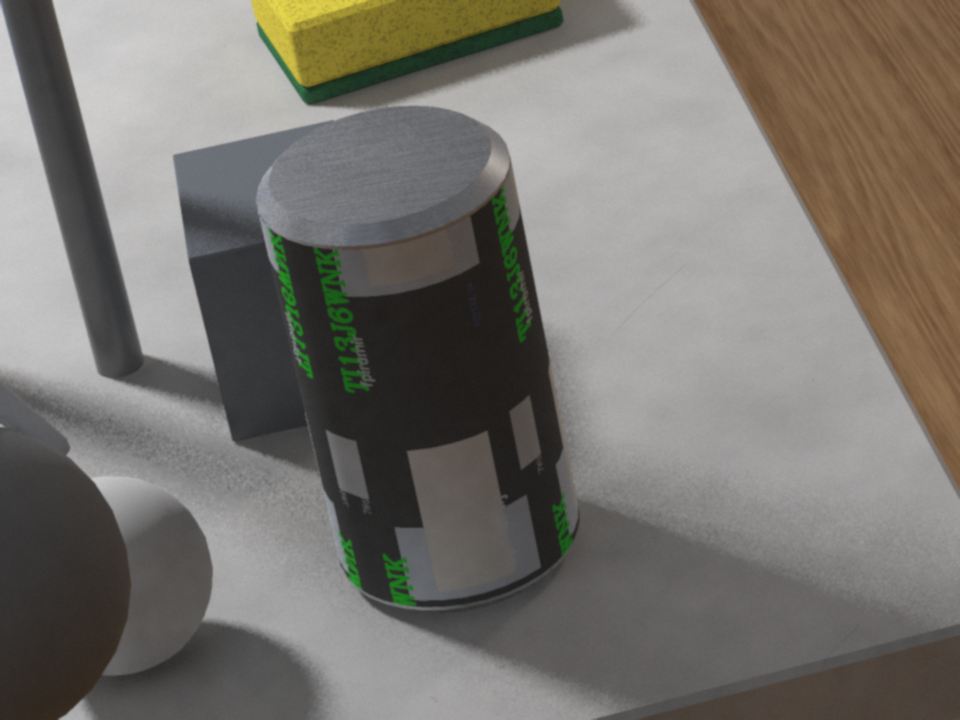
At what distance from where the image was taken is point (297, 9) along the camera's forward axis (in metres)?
1.365

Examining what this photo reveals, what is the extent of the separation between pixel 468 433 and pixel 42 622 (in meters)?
0.377

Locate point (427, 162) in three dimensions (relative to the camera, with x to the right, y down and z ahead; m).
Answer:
(-0.013, -0.050, 1.079)

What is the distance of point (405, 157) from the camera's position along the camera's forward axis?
1083 mm

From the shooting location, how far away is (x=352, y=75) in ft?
4.499

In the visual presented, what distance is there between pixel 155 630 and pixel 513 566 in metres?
0.096

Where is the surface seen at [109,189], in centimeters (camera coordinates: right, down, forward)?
(-11.8, -5.4, 134.8)

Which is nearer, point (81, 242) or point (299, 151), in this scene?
point (299, 151)

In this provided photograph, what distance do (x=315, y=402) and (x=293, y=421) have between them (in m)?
0.111

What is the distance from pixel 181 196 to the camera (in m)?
1.209

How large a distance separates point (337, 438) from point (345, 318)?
42 millimetres

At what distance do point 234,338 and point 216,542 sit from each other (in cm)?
6.1

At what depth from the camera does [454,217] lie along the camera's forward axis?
1061mm

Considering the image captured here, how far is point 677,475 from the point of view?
3.804ft

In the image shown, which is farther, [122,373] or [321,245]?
[122,373]

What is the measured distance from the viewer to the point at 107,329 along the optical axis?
1243 millimetres

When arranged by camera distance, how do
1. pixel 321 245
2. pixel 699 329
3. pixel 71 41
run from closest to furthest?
pixel 321 245, pixel 699 329, pixel 71 41

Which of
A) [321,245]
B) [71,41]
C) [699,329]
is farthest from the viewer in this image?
[71,41]

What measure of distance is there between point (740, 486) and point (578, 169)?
0.615 ft

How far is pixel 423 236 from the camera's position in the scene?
3.473 feet

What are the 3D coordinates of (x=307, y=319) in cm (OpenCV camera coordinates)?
(-4.4, -1.0, 108.1)

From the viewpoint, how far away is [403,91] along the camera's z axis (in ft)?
4.491
